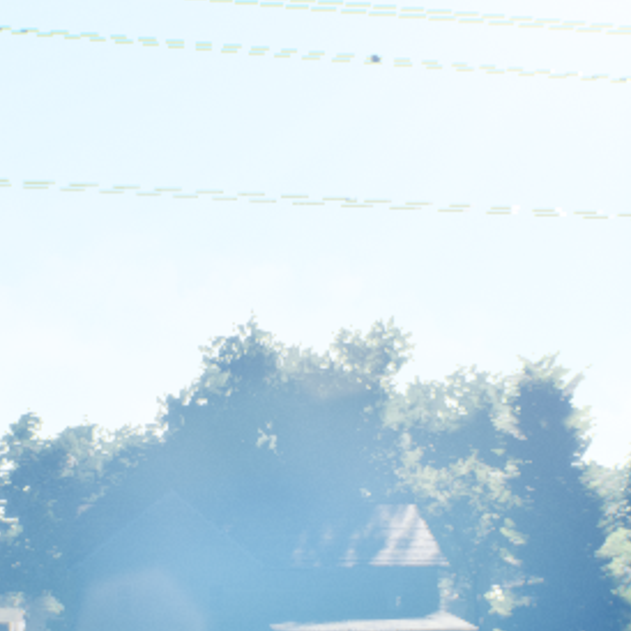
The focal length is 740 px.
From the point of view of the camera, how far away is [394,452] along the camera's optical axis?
184 ft

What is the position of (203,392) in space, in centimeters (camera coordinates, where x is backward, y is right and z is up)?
(-6577, -1021, -727)

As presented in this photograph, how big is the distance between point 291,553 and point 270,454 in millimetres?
12400

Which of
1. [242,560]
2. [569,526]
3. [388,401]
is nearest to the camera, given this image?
[569,526]

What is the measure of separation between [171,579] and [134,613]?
2681mm

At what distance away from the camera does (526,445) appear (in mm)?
33379

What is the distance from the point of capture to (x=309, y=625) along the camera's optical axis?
34.4 m

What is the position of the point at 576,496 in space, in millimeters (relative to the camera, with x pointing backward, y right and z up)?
(-32276, 11306, -8086)

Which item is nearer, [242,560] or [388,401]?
[242,560]

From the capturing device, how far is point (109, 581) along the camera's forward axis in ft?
121

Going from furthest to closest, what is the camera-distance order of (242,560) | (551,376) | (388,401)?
(388,401) → (242,560) → (551,376)

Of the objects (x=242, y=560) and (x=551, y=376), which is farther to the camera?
(x=242, y=560)

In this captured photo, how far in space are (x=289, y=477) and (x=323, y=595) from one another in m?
11.2

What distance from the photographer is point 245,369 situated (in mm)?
59071

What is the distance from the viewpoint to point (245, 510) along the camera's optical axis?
145ft

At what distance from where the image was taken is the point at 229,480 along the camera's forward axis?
5633 cm

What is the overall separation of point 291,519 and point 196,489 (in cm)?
1338

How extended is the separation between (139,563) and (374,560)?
1318 cm

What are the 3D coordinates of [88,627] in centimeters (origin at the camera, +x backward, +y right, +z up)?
(-3465, -1169, -1601)

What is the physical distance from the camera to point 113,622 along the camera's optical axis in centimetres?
3596

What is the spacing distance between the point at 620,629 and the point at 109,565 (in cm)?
2498

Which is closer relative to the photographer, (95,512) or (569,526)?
(569,526)

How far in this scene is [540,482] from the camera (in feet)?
109
